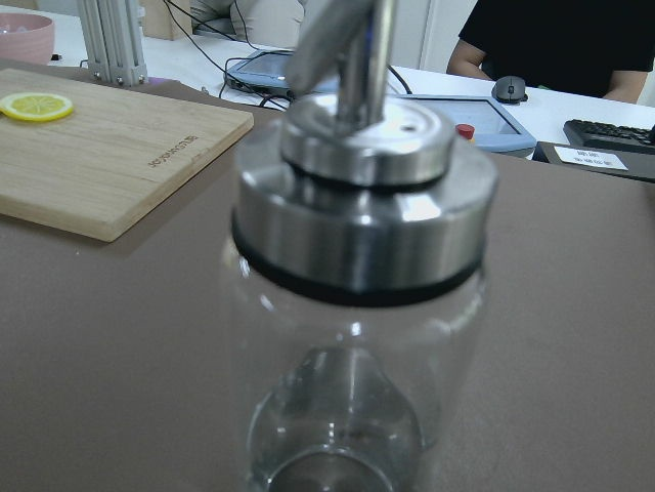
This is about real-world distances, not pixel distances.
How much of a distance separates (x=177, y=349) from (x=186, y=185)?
0.612ft

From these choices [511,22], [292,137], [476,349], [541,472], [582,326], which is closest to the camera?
[292,137]

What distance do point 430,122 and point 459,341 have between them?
215 mm

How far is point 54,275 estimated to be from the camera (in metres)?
0.299

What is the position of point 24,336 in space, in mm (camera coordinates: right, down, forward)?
(-166, 50, 257)

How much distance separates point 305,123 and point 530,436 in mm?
213

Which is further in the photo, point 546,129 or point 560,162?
point 546,129

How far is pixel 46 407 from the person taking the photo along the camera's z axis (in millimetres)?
223

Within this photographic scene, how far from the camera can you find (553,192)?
441 millimetres

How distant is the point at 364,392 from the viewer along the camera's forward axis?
15.4 centimetres

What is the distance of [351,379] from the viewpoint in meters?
0.149

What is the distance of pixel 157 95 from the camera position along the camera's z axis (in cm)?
55.7

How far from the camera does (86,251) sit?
321 mm

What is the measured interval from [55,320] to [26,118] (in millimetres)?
271

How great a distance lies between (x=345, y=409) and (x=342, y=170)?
10.1 cm

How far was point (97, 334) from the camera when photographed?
262mm

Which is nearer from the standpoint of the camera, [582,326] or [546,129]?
[582,326]

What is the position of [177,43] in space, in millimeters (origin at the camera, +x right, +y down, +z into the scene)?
(-386, -512, 1206)

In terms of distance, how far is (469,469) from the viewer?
21.4cm

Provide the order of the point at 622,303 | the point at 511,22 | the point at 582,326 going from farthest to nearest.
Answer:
1. the point at 511,22
2. the point at 622,303
3. the point at 582,326

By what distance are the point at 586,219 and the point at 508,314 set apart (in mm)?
162

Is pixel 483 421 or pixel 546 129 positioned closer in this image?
pixel 483 421

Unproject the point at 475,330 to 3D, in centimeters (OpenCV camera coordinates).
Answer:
(8.9, 5.2, 28.6)
